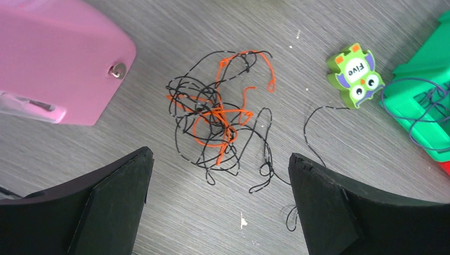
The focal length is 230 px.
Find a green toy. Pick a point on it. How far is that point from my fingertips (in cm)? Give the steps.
Where the fingertips would meet: pixel (220, 156), depth ≈ 14.9 cm
Green toy: pixel (355, 79), depth ≈ 27.6 cm
Forward = object depth − fingertip depth = 27.6 − 14.9 = 12.7 cm
Right of the fingertips ≈ 16.1 cm
Down from the fingertips ≈ -7.7 cm
Total distance = √(forward² + right² + down²) = √(12.7² + 16.1² + (-7.7)²) = 21.9 cm
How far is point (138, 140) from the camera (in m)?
0.266
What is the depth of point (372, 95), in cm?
28.2
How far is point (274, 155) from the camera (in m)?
0.293
